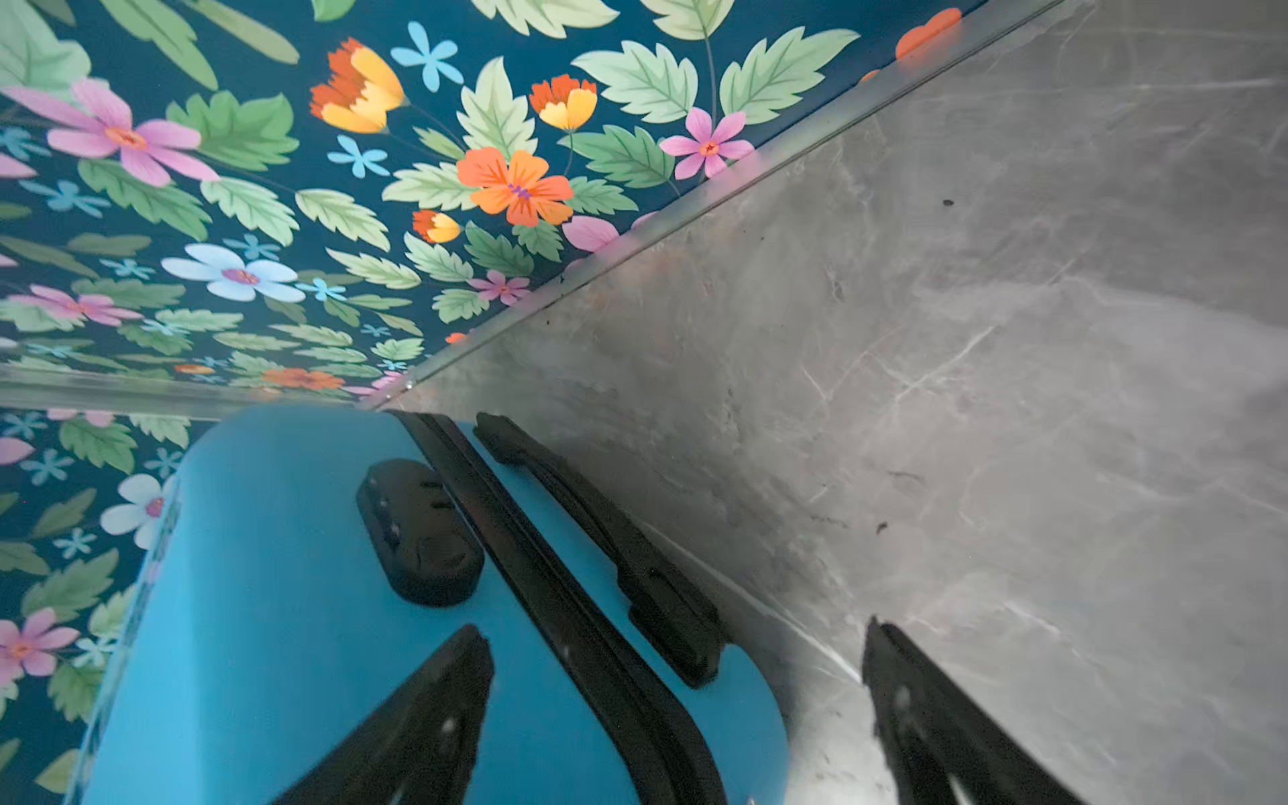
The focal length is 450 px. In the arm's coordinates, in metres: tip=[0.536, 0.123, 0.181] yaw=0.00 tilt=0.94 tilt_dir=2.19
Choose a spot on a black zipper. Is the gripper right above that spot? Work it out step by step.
Black zipper: at (659, 742)
Going straight down, the gripper lands at: (874, 571)
Offset right in the picture ≈ -0.048 m
Offset up in the picture ≈ -0.044 m
Picture right, in the arm's axes = (cos(yaw), sin(yaw)) = (cos(0.00), sin(0.00)) = (1.000, 0.000)
Picture up, in the arm's axes = (-sin(yaw), cos(yaw)) = (0.000, 1.000)
Move = offset right * picture right + offset up * picture up = -0.048 * (1.000, 0.000) + (-0.044) * (0.000, 1.000) = (-0.048, -0.044) m
Target = tip + move = (0.536, 0.123) + (-0.048, -0.044) = (0.488, 0.079) m
Distance to move = sqrt((-0.048)^2 + (-0.044)^2) = 0.065 m
Lined up (within 0.02 m)? 0.065 >= 0.02, so no
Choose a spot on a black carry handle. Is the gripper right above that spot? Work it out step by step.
Black carry handle: at (673, 613)
Going straight down, the gripper lands at: (874, 571)
Offset right in the picture ≈ -0.068 m
Offset up in the picture ≈ -0.014 m
Picture right, in the arm's axes = (cos(yaw), sin(yaw)) = (cos(0.00), sin(0.00)) = (1.000, 0.000)
Picture up, in the arm's axes = (-sin(yaw), cos(yaw)) = (0.000, 1.000)
Move = offset right * picture right + offset up * picture up = -0.068 * (1.000, 0.000) + (-0.014) * (0.000, 1.000) = (-0.068, -0.014) m
Target = tip + move = (0.536, 0.123) + (-0.068, -0.014) = (0.468, 0.109) m
Distance to move = sqrt((-0.068)^2 + (-0.014)^2) = 0.069 m
Lined up (within 0.02 m)? 0.069 >= 0.02, so no
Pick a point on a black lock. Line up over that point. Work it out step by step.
Black lock: at (426, 546)
Going straight down, the gripper lands at: (874, 571)
Offset right in the picture ≈ -0.119 m
Offset up in the picture ≈ 0.015 m
Picture right, in the arm's axes = (cos(yaw), sin(yaw)) = (cos(0.00), sin(0.00)) = (1.000, 0.000)
Picture up, in the arm's axes = (-sin(yaw), cos(yaw)) = (0.000, 1.000)
Move = offset right * picture right + offset up * picture up = -0.119 * (1.000, 0.000) + 0.015 * (0.000, 1.000) = (-0.119, 0.015) m
Target = tip + move = (0.536, 0.123) + (-0.119, 0.015) = (0.417, 0.138) m
Distance to move = sqrt((-0.119)^2 + 0.015^2) = 0.120 m
Lined up to begin with (within 0.02 m)? 0.120 >= 0.02, so no
